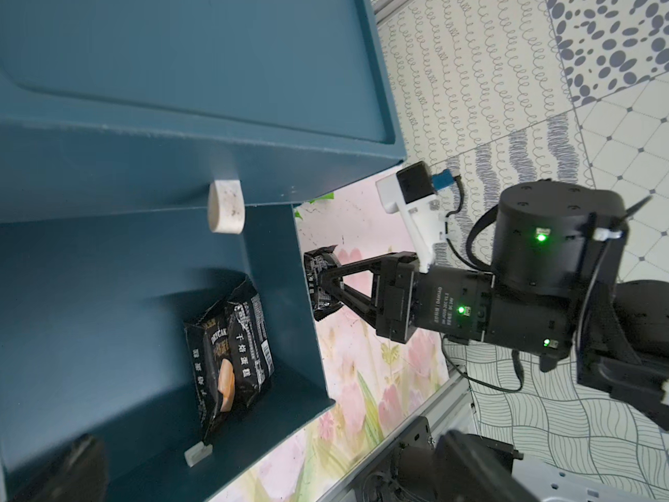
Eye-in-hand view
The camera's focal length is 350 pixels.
Q: How far is the point at 601,119 from where the picture was taken? Measure in m. A rough figure will do. Digits only.
A: 0.63
Q: how far between the point at 165,455 and the point at 324,297
Measure in m. A rough figure will do. Digits only.
A: 0.21
Q: what depth is the point at 324,297 at
Measure in m. A rough figure will do. Digits only.
A: 0.38
